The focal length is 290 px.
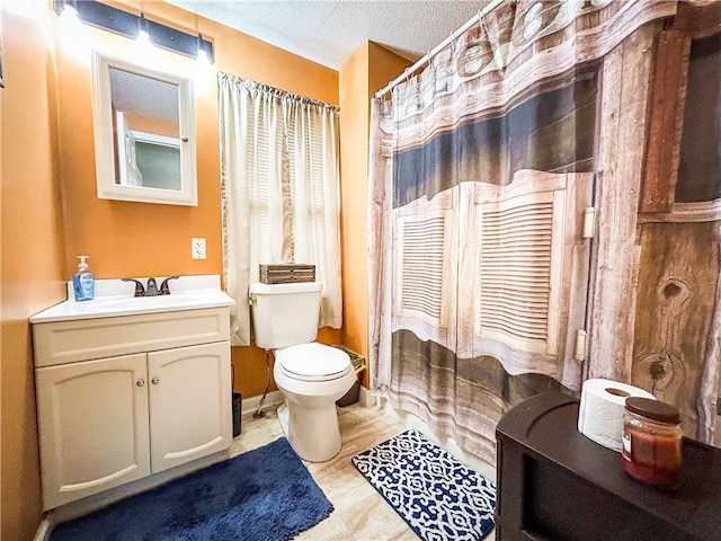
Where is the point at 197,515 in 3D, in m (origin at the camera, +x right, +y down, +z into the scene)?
(-0.63, 0.95, 1.14)

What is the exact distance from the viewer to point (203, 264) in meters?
1.70

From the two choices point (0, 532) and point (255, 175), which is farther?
point (255, 175)

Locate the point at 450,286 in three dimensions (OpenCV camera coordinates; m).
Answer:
(0.43, 0.08, 1.40)

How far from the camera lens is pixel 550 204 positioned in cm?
103

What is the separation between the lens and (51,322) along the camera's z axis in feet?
3.40

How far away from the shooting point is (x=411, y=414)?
169 cm

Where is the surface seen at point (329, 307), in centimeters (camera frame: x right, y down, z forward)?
(-22, 26, 206)

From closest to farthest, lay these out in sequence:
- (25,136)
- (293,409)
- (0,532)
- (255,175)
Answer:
(0,532)
(25,136)
(293,409)
(255,175)

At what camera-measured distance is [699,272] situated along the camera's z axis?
776 mm

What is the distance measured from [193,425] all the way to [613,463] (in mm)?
1481

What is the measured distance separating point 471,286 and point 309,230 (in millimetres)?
1115

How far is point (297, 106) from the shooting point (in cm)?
189

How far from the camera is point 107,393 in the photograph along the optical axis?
3.73 ft

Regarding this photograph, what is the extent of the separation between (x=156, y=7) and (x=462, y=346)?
7.64 ft

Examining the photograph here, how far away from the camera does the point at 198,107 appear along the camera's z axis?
1660mm

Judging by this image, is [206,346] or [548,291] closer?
[548,291]

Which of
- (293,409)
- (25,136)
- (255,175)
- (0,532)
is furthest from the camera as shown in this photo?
(255,175)

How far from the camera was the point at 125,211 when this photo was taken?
1.50 metres

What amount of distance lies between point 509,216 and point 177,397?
1569 millimetres

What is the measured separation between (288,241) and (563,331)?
1508 millimetres

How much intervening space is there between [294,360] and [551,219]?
1259 millimetres

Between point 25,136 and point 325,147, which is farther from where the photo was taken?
point 325,147
